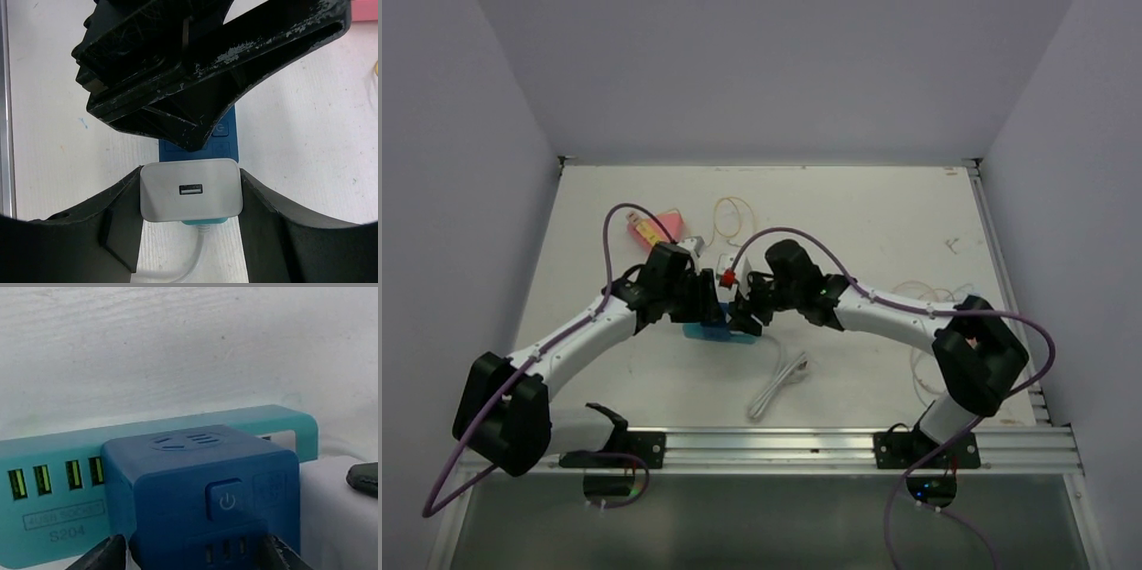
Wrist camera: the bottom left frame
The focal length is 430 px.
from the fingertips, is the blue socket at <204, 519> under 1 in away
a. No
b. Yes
b. Yes

